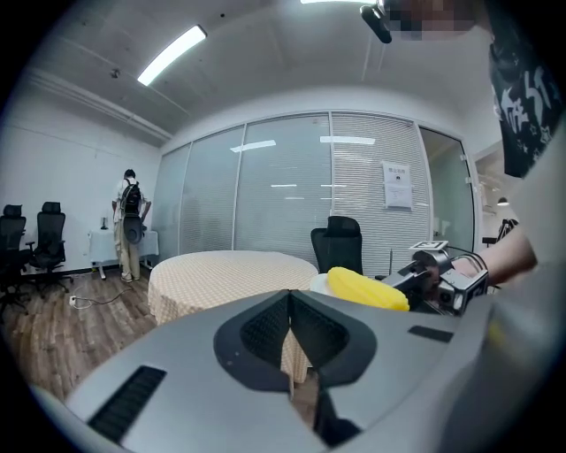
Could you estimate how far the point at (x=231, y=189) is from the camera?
1.55 m
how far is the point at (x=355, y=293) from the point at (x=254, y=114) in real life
2.19 m
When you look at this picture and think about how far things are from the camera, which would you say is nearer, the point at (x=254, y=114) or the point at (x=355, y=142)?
the point at (x=355, y=142)
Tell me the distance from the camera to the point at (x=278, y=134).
1.42 m
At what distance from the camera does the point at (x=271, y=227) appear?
1.41 m
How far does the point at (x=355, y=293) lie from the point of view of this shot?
0.14 m
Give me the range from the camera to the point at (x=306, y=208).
1.32 m
